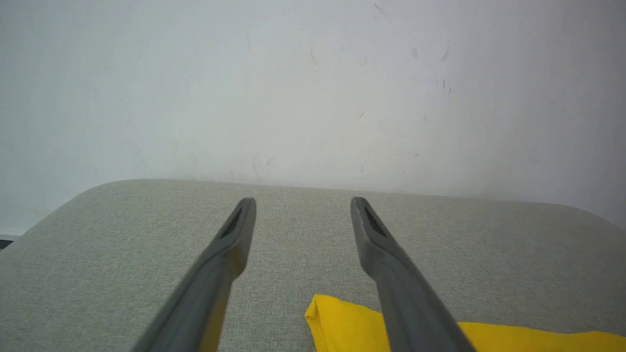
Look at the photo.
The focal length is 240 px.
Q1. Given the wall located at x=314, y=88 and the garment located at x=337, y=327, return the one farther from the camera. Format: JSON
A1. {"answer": "wall"}

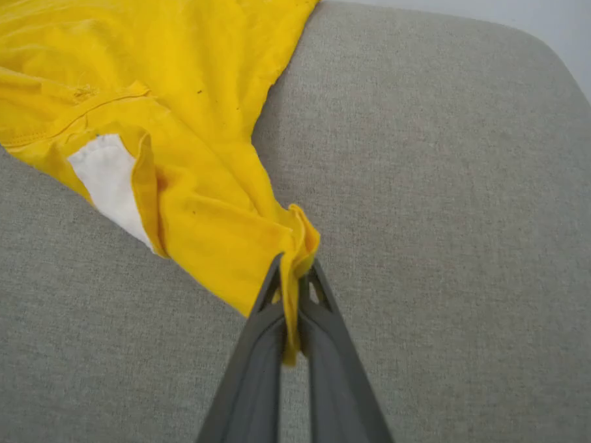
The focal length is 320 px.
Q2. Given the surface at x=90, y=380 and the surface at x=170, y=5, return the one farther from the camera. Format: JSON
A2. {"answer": "surface at x=170, y=5"}

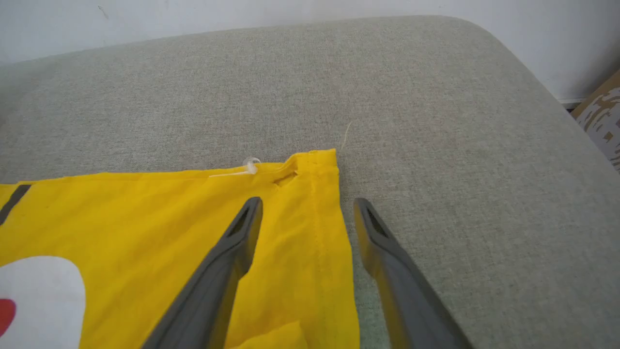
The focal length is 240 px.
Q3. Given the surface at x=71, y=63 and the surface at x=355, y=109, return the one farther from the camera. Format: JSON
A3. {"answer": "surface at x=71, y=63"}

